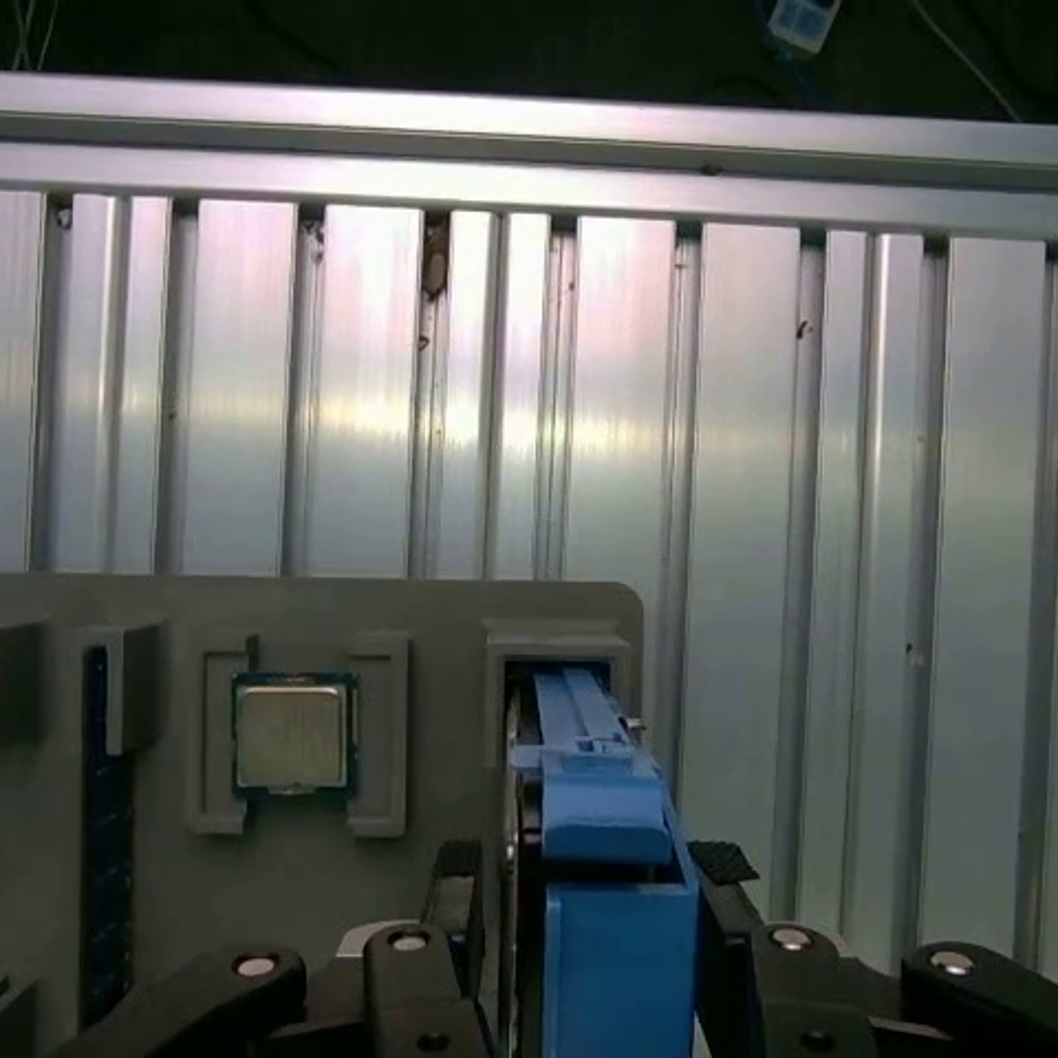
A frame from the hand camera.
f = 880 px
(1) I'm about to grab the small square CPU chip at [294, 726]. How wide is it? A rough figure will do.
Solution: Maybe 3 cm.
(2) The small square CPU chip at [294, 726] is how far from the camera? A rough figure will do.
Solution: Maybe 25 cm.
